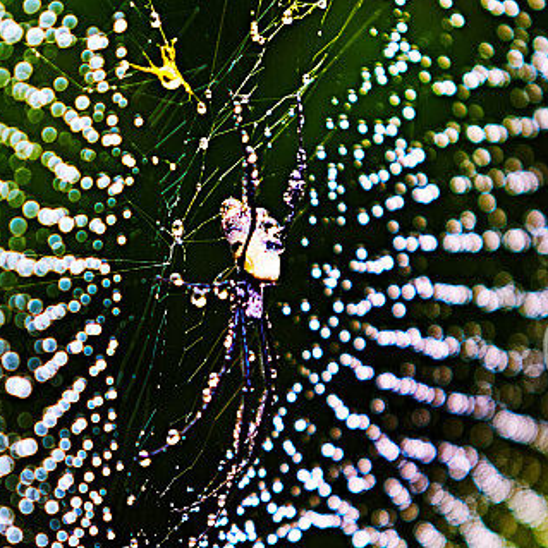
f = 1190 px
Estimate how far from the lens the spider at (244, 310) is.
21.3 cm

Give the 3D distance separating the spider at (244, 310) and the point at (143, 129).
3.7 cm

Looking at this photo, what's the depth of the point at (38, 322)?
21.8 cm

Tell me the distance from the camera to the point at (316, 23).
20.7 cm

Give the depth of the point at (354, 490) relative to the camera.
21.8 cm

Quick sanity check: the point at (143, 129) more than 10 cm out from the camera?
Yes

